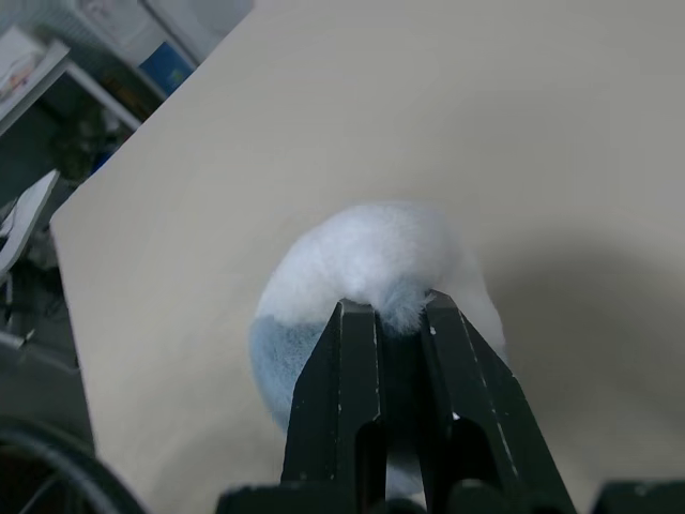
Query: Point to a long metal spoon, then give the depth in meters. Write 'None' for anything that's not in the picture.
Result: None
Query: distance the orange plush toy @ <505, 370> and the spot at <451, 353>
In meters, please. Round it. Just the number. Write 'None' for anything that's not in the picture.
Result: None
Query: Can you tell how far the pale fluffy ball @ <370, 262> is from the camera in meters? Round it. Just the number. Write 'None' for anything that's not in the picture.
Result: 0.09
